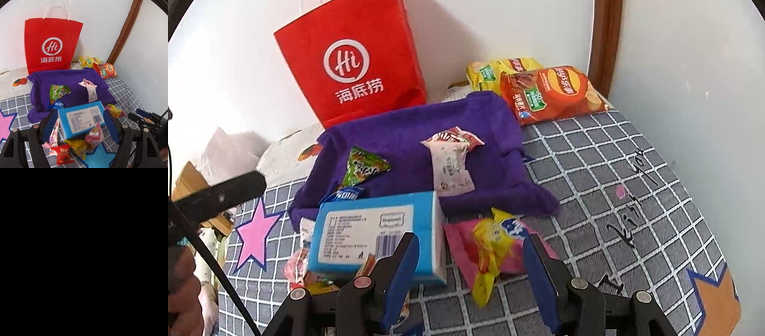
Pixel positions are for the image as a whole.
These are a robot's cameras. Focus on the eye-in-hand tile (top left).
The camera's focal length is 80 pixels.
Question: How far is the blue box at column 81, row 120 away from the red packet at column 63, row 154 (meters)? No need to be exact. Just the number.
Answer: 0.12

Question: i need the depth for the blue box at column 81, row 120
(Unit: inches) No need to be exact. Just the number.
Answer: 8

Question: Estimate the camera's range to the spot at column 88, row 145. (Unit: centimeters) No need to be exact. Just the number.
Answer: 19

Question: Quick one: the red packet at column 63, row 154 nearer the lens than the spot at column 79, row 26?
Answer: yes

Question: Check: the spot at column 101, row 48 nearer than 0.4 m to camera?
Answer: no

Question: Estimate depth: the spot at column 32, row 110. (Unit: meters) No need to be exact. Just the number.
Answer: 0.19

